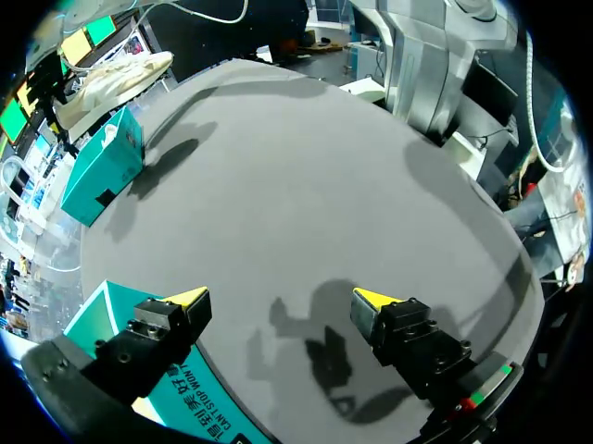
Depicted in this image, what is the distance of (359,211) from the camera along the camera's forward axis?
29.4cm

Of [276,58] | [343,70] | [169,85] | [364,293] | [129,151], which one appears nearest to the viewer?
[364,293]

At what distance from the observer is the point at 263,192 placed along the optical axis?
33.5 cm

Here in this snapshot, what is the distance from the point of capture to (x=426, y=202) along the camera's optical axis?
0.923 feet

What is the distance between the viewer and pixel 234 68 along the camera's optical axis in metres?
0.692

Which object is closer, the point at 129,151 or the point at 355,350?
the point at 355,350

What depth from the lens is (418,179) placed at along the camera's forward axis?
0.303 m

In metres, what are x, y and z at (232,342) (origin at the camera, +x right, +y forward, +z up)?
(-0.080, 0.230, -0.174)

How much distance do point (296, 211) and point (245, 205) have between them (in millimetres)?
90

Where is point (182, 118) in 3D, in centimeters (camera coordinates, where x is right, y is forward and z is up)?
(-36.3, 53.0, 34.6)

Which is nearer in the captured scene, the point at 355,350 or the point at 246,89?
the point at 355,350

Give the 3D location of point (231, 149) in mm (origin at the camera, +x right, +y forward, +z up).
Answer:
(-127, 401, 157)

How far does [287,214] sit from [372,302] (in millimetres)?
230

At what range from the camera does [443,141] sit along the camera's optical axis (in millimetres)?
624

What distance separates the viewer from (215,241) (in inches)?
12.02

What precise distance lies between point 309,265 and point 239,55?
3.143 m

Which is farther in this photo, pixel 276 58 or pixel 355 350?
pixel 276 58

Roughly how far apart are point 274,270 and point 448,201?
336mm

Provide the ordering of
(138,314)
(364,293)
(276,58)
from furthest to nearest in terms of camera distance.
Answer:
(276,58), (364,293), (138,314)

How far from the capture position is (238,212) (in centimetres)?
32.4

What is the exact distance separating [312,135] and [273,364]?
0.418 m

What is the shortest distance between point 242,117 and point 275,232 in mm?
343

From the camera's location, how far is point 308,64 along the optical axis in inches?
93.26
